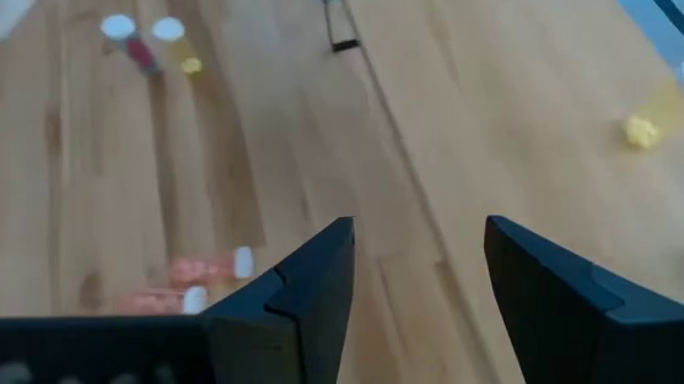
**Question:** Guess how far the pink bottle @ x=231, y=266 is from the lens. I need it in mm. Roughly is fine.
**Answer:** 351mm.

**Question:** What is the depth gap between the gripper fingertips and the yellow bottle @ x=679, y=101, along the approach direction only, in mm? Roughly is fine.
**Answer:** 110mm.

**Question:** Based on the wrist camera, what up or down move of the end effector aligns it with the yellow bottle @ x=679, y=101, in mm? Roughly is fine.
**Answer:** 14mm up.

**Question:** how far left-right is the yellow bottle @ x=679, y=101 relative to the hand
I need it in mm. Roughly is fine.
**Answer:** 142mm right.

